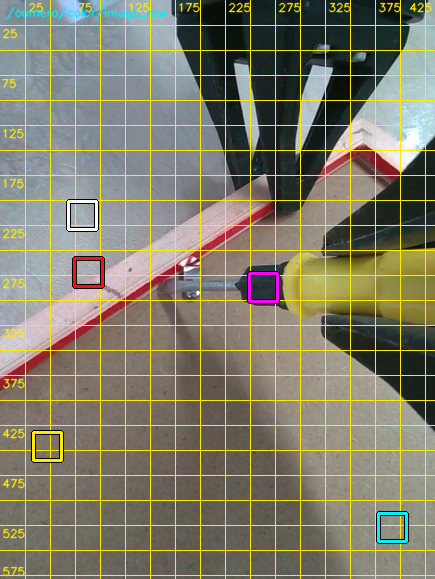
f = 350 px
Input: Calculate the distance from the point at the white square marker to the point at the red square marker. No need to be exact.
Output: 3 centimetres.
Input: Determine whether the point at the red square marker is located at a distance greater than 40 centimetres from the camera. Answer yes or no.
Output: No.
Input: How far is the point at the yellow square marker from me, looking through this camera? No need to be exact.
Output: 12 centimetres.
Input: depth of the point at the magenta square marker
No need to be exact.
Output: 10 centimetres.
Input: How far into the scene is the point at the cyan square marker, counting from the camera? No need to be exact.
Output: 12 centimetres.
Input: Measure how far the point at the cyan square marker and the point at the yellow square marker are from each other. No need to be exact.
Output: 12 centimetres.
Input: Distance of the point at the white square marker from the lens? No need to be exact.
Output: 18 centimetres.
